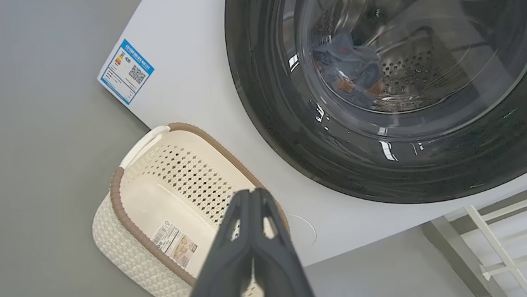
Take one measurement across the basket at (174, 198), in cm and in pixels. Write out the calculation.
Real size ≈ 23.7 cm
Endpoints: (126, 274), (213, 140)
Apparent size = √((213 − 126)² + (274 − 140)²) = 160 px
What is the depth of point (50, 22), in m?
0.587
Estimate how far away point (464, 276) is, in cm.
148.3
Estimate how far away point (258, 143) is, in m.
0.539
